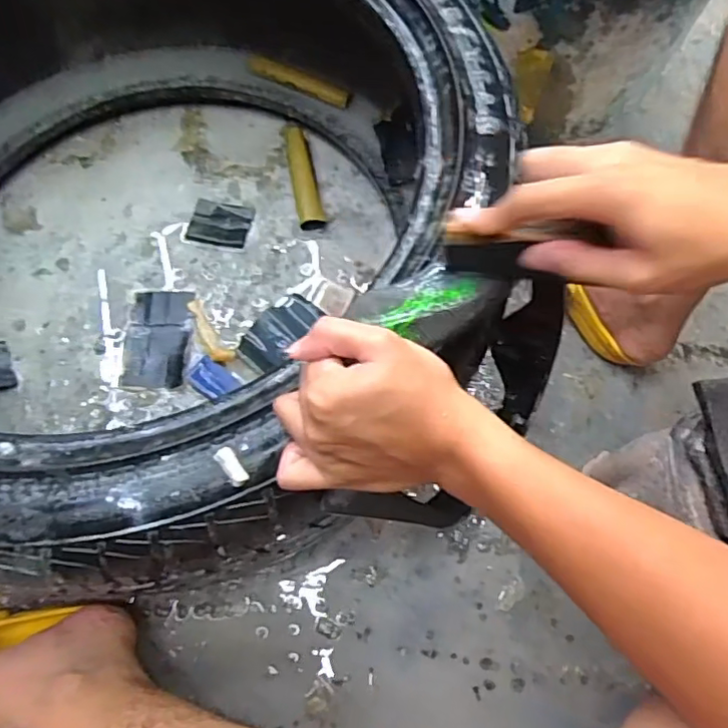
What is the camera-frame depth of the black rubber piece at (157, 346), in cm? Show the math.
Edge pixels: (163, 291), (152, 389)
Physical size across the line of sight ≈ 11.1 cm
Apparent size = √((163 - 152)² + (389 - 291)²) = 99 px
Focal length ≈ 590 px
Distance from the camera = focal length · physical size / apparent size = 590 · 11.1 / 99 = 66.2 cm
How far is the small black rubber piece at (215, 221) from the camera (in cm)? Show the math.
Edge pixels: (190, 218), (250, 230)
Physical size across the line of sight ≈ 7.3 cm
Apparent size = √((250 - 190)² + (230 - 218)²) = 61 px
Distance from the camera = focal length · physical size / apparent size = 590 · 7.3 / 61 = 70.6 cm
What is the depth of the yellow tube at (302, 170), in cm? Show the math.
Edge pixels: (289, 123), (315, 230)
Physical size across the line of sight ≈ 13.6 cm
Apparent size = √((315 - 289)² + (230 - 123)²) = 110 px
Distance from the camera = focal length · physical size / apparent size = 590 · 13.6 / 110 = 72.9 cm
